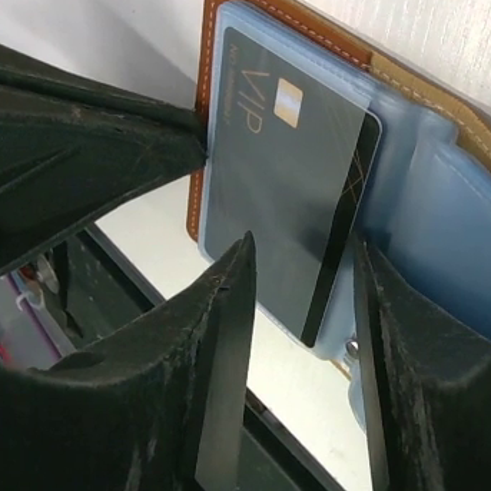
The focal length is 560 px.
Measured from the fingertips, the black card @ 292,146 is 0.028 m away.
